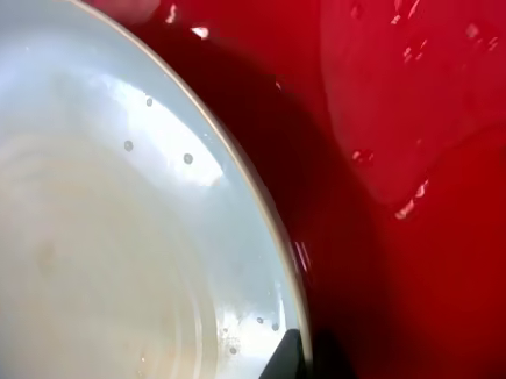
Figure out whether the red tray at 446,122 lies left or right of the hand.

right

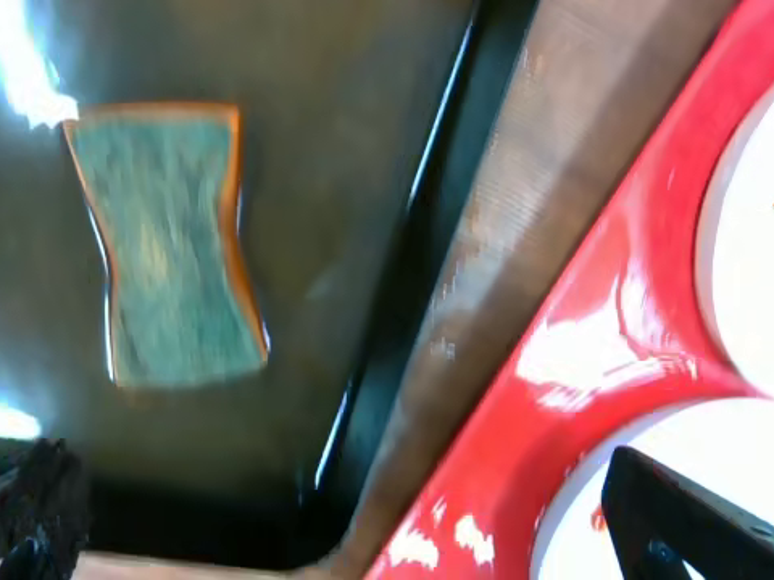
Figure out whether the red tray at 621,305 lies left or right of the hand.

right

